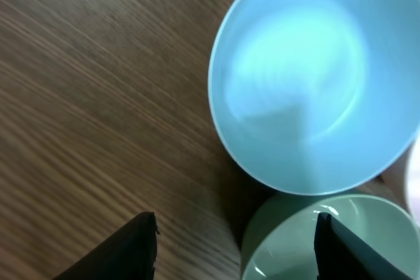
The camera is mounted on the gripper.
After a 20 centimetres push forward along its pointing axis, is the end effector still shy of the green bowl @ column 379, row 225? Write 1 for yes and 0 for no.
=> 0
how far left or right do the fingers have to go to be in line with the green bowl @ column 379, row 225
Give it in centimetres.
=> right: 9.8 centimetres
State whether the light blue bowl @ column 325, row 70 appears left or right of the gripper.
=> right
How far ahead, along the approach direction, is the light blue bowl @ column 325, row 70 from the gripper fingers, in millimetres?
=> 115 millimetres
